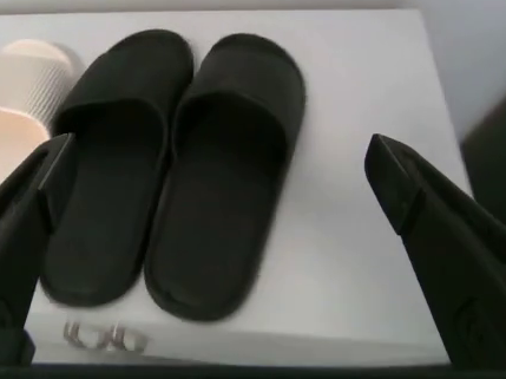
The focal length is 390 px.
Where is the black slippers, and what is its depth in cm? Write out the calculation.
Position in the image: (176, 167)
Edges: (170, 162), (278, 194)
Size in the image = √((278 - 170)² + (194 - 162)²) = 113 px
True size ≈ 8.8 cm
Depth = focal length · true size / size in the image = 390 · 8.8 / 113 = 30.4 cm
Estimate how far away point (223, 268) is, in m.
0.27
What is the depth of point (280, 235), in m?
0.30
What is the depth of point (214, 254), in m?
0.28
